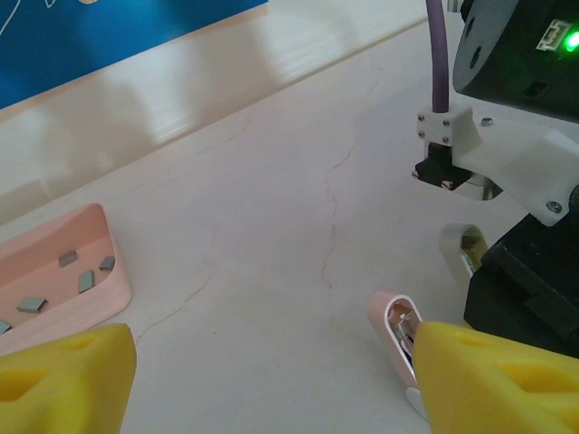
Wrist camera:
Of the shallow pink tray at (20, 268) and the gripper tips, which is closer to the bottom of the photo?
the gripper tips

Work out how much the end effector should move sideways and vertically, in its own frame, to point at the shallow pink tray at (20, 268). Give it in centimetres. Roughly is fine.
26 left, 16 down

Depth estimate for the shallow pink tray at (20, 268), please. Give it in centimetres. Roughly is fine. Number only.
40

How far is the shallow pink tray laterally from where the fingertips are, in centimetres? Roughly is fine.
26 left

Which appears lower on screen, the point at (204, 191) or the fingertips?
the fingertips

